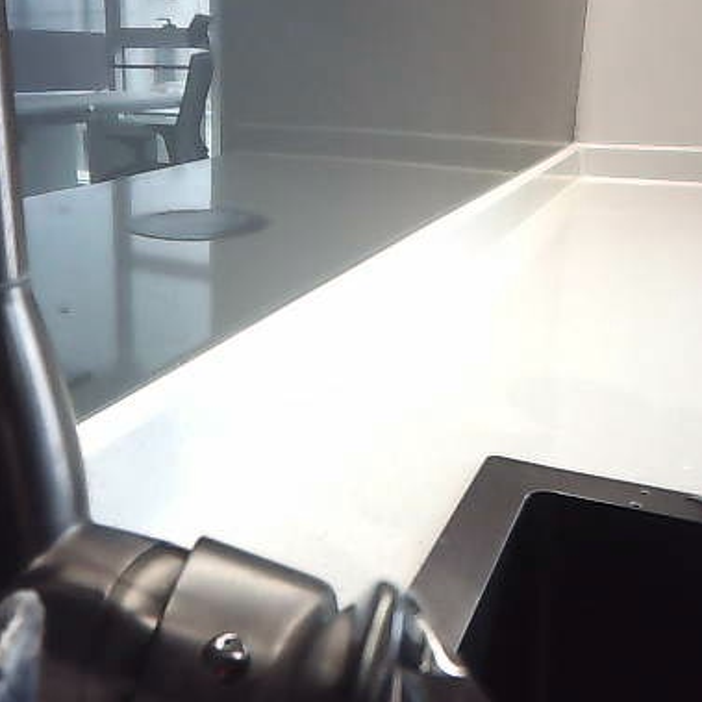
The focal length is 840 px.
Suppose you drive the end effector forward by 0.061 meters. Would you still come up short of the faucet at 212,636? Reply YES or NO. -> NO
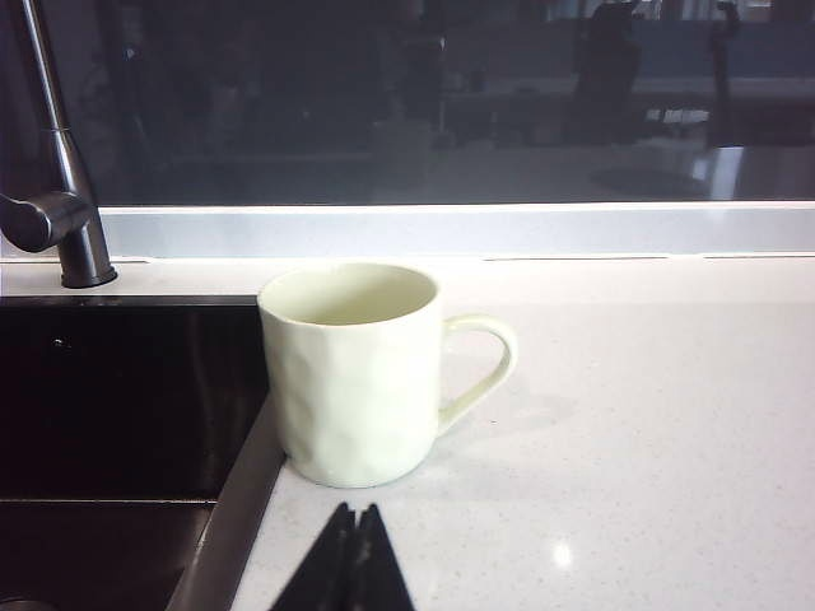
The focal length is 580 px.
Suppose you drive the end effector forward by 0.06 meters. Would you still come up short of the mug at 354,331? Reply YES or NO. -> YES
